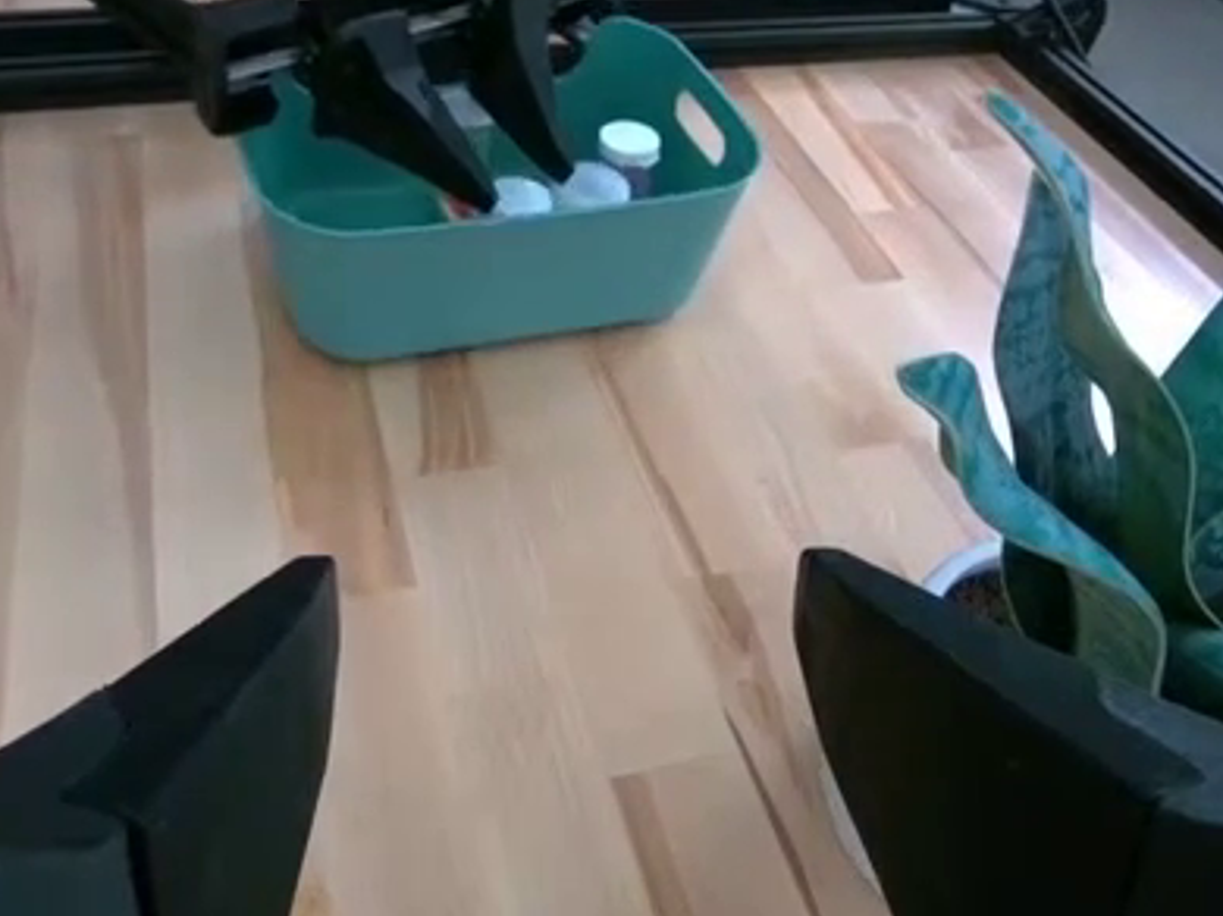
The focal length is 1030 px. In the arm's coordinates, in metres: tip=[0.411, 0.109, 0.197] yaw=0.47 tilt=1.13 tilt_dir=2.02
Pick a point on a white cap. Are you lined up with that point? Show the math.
White cap: at (628, 139)
Going straight down, the gripper lands: below the picture
Error right in the picture: about 0.051 m
Error up in the picture: about 0.331 m
Picture right, in the arm's axes = (cos(yaw), sin(yaw)) = (cos(0.47), sin(0.47)) = (0.892, 0.453)
Picture up, in the arm's axes = (-sin(yaw), cos(yaw)) = (-0.453, 0.892)
Move = error right * picture right + error up * picture up = 0.051 * (0.892, 0.453) + 0.331 * (-0.453, 0.892) = (-0.104, 0.318) m
New position = tip + move = (0.411, 0.109) + (-0.104, 0.318) = (0.307, 0.427) m
Length of the move = sqrt((-0.104)^2 + 0.318^2) = 0.335 m
Lined up (within 0.02 m)? 0.335 >= 0.02, so no
